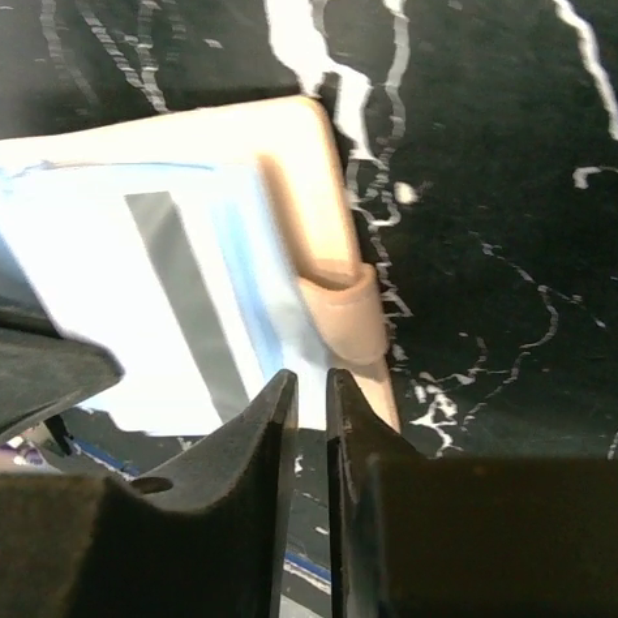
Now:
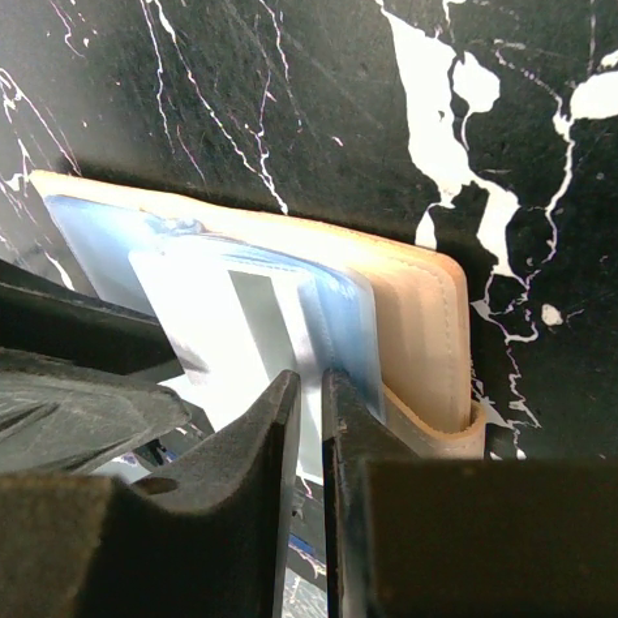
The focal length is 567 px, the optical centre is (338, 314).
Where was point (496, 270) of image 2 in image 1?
[355, 155]
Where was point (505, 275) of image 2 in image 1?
[364, 159]
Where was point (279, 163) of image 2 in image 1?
[164, 75]
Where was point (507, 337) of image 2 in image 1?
[373, 223]
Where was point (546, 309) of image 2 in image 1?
[399, 187]
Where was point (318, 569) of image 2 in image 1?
hidden
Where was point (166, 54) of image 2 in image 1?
out of view
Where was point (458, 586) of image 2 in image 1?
on the gripper
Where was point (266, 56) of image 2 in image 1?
out of view
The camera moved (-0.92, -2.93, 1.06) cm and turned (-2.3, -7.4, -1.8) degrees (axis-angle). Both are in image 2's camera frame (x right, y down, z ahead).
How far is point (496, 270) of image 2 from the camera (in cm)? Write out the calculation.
In image 1: (355, 155)
Lens distortion: small
Corrected for the turn = (355, 155) rotated by (2.3, 7.4, 1.8) degrees = (435, 130)
Disparity in y = 130 - 270 = -140 px
Pixels from centre = 130 - 314 = -184 px
Depth = (focal length * move down - pixels from centre * move ahead) / disparity = (567 * (-2.93) - (-184) * 1.06) / (-140) = (-1661.31 - (-195.04)) / (-140) = -1466.27 / (-140) = 10.5 cm
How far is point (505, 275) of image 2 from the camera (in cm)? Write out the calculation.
In image 1: (364, 159)
Lens distortion: small
Corrected for the turn = (364, 159) rotated by (2.3, 7.4, 1.8) degrees = (444, 134)
Disparity in y = 134 - 275 = -141 px
Pixels from centre = 134 - 314 = -180 px
Depth = (focal length * move down - pixels from centre * move ahead) / disparity = (567 * (-2.93) - (-180) * 1.06) / (-141) = (-1661.31 - (-190.8)) / (-141) = -1470.51 / (-141) = 10.4 cm
